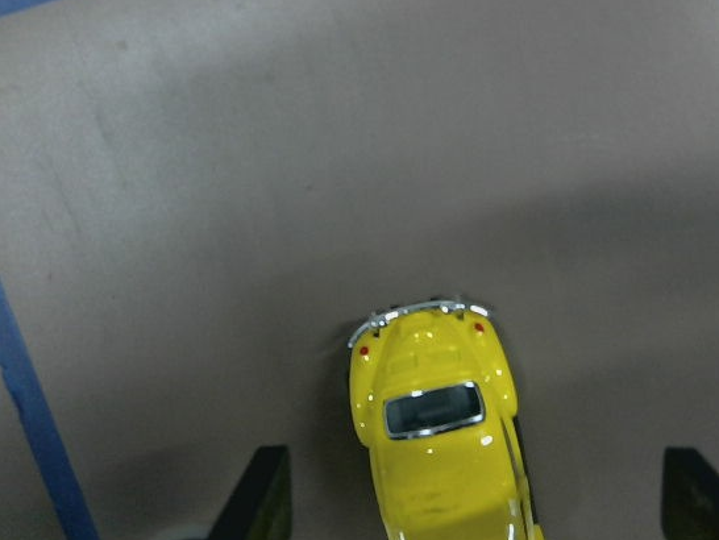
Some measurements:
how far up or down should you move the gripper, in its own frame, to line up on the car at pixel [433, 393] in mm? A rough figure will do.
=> up: 18 mm
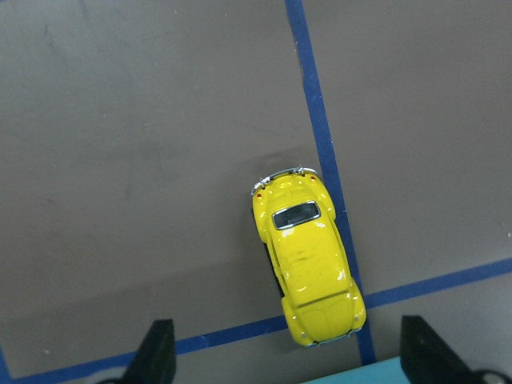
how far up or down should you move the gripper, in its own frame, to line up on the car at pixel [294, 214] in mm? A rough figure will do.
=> up: 41 mm
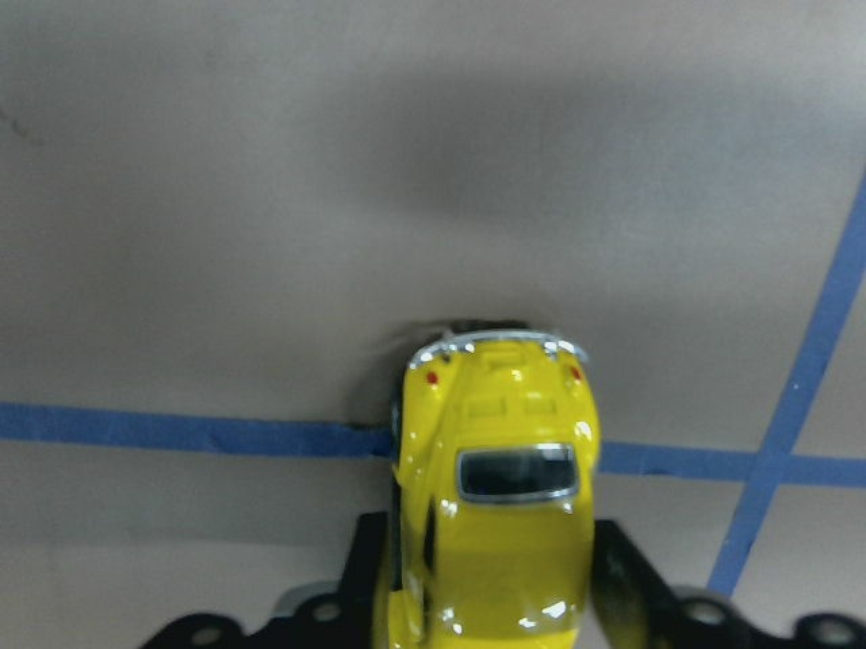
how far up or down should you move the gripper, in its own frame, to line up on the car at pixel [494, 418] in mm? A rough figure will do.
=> up: 42 mm
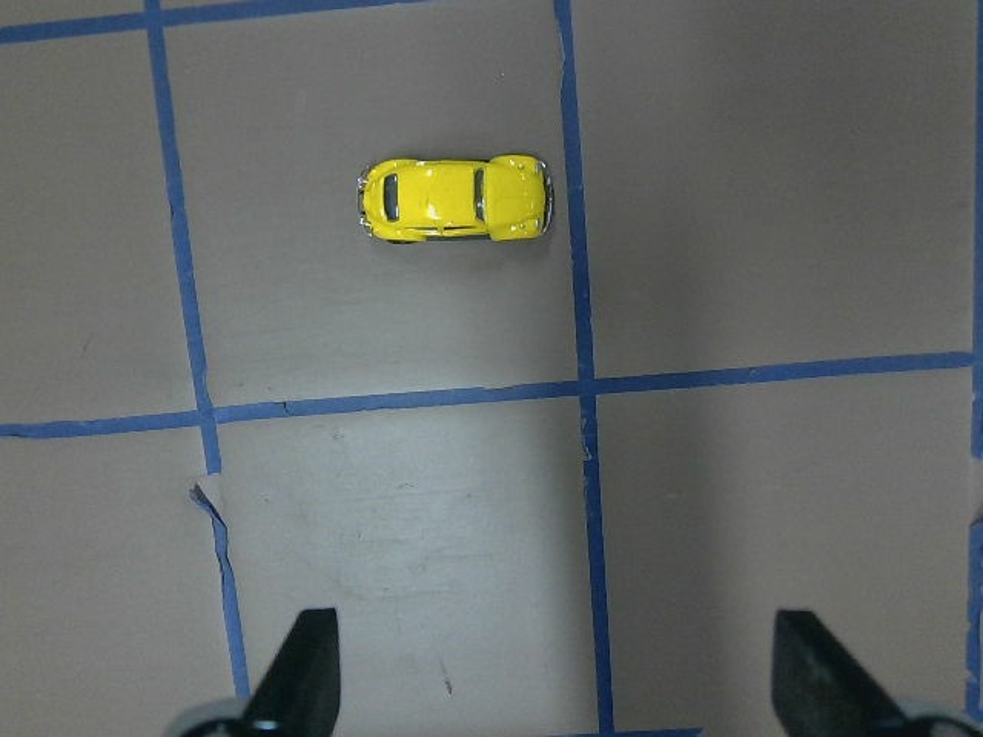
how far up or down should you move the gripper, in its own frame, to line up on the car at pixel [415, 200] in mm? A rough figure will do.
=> up: 125 mm
